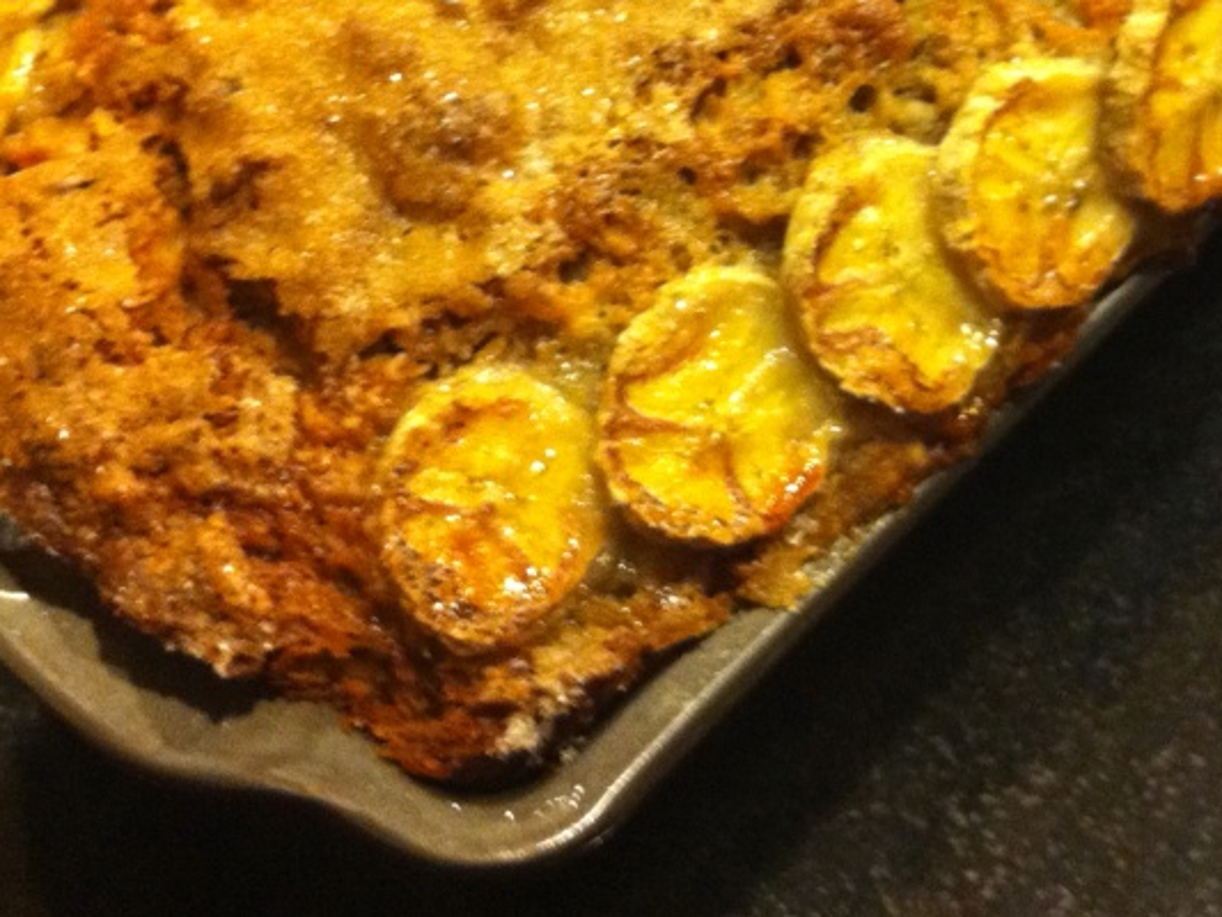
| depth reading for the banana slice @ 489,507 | 26.0 centimeters |
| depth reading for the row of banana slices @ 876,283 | 27.4 centimeters |
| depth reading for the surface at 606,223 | 27.5 centimeters |
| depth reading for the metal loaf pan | 25.8 centimeters |
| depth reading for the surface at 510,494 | 26.1 centimeters |
